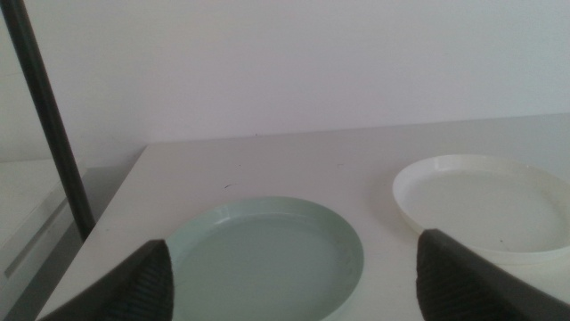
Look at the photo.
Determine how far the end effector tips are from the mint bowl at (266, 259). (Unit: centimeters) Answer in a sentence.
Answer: The mint bowl at (266, 259) is located 27.1 centimetres from the end effector's fingertips.
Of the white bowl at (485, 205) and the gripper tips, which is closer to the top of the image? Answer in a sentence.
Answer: The white bowl at (485, 205) is closer to the top edge than the gripper tips.
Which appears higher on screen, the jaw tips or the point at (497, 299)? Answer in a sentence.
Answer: In the shot, the jaw tips appear higher than the point at (497, 299).
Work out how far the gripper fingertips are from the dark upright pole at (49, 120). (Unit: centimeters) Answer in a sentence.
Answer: Measured from the fingertips, the dark upright pole at (49, 120) is 36.8 centimetres away.
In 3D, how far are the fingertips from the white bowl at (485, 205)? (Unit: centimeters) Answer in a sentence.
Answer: The distance from the fingertips to the white bowl at (485, 205) is 38.4 centimetres.
